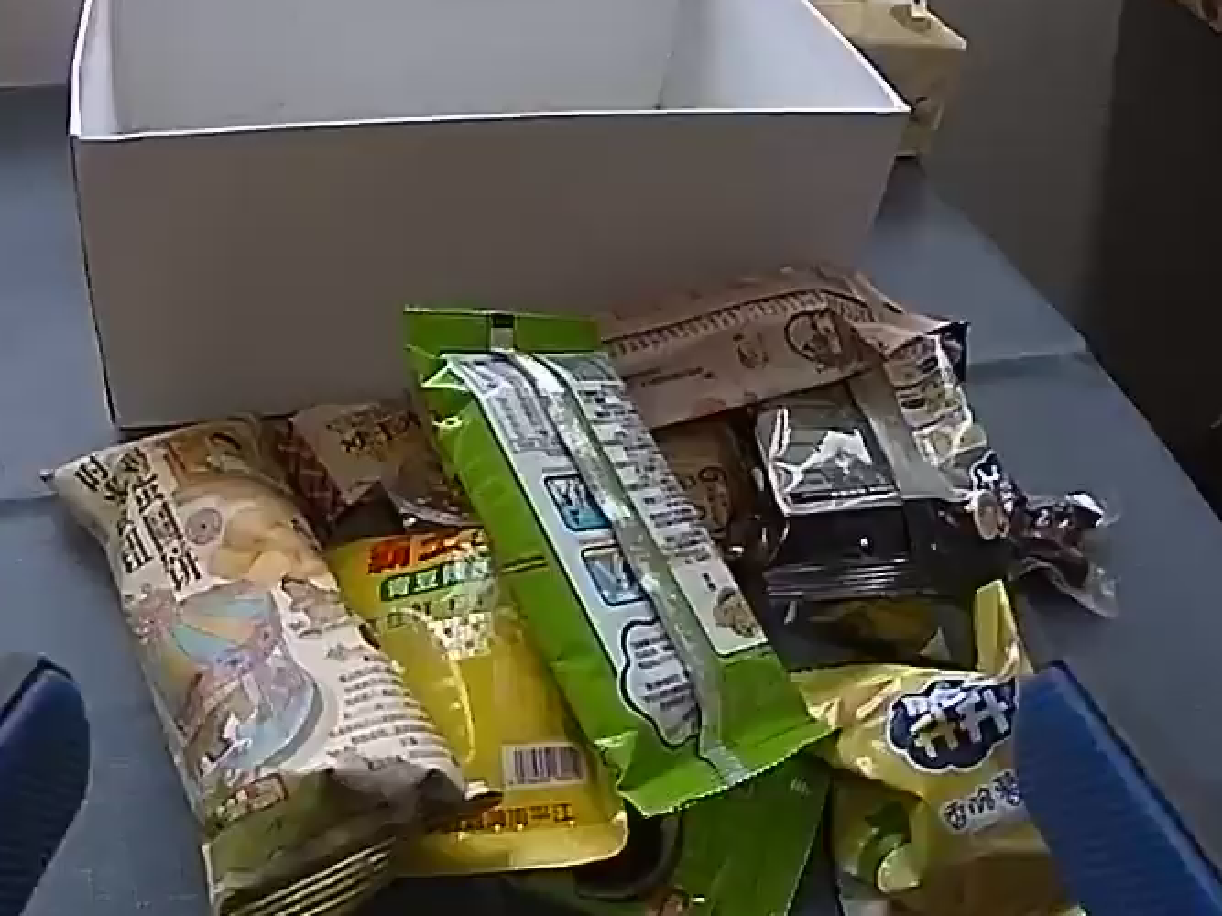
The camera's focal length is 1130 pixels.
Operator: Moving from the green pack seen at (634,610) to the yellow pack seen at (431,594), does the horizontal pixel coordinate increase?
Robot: no
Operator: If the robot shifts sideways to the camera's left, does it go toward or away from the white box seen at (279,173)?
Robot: toward
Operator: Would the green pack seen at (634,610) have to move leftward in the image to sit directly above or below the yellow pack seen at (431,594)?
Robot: yes
